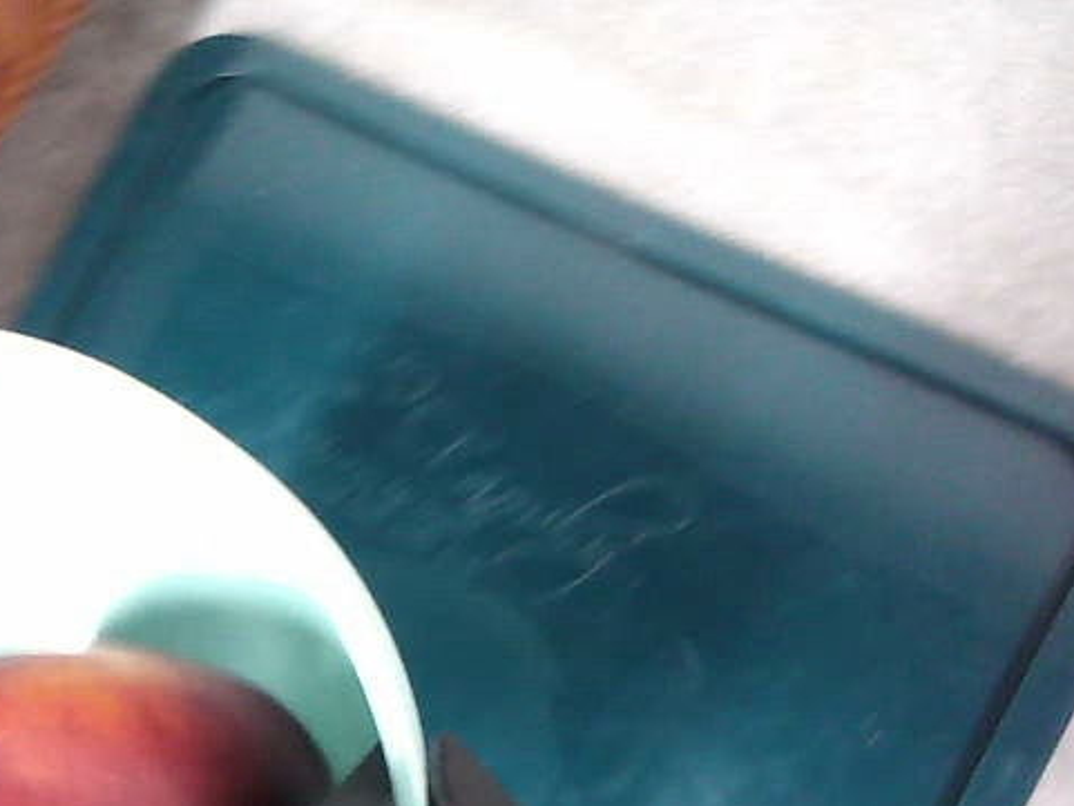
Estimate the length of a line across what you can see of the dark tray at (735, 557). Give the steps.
Physical size ≈ 26.8 cm
Edge pixels: (58, 255), (1040, 772)
Size in pixels = √((1040 - 58)² + (772 - 255)²) = 1110 px
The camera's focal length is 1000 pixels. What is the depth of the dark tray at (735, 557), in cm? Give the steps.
Depth = focal length × physical size / size in pixels = 1000 × 26.8 / 1110 = 24.1 cm
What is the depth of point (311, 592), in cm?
14.4
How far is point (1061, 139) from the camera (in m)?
0.234
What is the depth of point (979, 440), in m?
0.226
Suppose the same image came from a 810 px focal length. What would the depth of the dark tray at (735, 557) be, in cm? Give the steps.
Depth = focal length × physical size / size in pixels = 810 × 26.8 / 1110 = 19.6 cm
